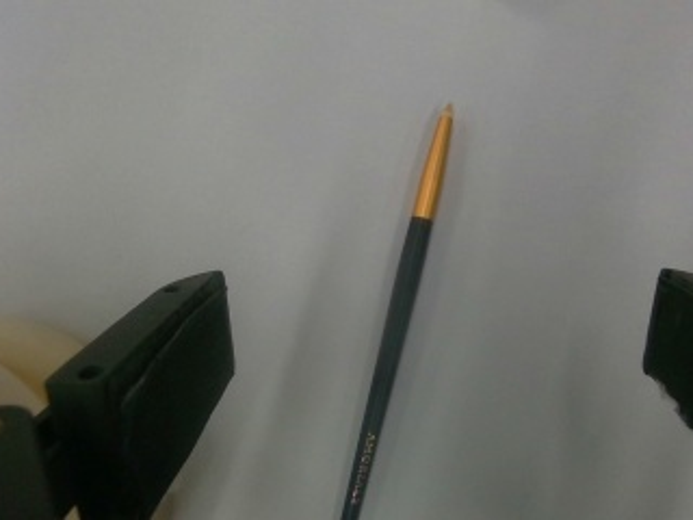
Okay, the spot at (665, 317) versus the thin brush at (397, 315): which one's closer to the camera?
the spot at (665, 317)
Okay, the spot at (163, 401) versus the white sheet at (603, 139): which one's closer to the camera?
the spot at (163, 401)
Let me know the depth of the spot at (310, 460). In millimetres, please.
158 mm
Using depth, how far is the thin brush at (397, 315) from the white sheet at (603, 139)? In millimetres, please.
94 mm
